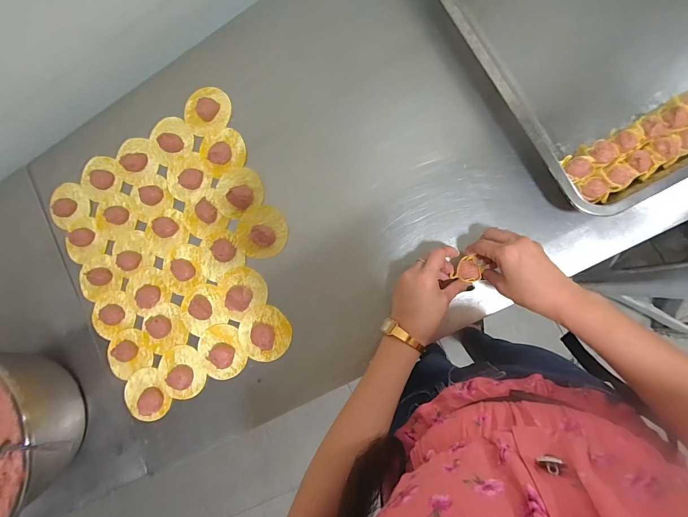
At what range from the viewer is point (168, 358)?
1.735ft

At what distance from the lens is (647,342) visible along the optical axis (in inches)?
11.18

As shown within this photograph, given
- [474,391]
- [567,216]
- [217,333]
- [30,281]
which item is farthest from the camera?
[30,281]

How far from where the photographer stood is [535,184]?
1.431ft

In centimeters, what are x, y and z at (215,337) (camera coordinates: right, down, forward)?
(-20.6, 12.7, 51.4)

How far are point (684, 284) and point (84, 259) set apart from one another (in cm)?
127.6

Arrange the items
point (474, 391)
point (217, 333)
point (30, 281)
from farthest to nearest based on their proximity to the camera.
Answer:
point (30, 281) → point (217, 333) → point (474, 391)

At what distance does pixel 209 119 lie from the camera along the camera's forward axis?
0.523m

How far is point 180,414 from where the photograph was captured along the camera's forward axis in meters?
0.520

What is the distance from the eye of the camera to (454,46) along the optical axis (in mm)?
453

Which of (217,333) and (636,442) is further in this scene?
(217,333)

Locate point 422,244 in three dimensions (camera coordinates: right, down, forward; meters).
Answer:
(0.113, -0.020, 0.461)

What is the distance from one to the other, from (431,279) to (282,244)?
9.34 inches

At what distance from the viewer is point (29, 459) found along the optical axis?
0.429 meters

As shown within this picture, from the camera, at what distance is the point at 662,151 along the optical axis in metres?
0.381

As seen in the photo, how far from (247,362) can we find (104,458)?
324 millimetres

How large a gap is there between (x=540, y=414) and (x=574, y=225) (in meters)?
0.268

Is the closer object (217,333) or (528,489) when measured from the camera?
(528,489)

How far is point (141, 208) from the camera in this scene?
54.2 centimetres

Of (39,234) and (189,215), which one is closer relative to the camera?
(189,215)

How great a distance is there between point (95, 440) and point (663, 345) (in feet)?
2.646

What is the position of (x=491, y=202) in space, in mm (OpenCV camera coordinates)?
(205, -78, 445)

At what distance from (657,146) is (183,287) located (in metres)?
0.682
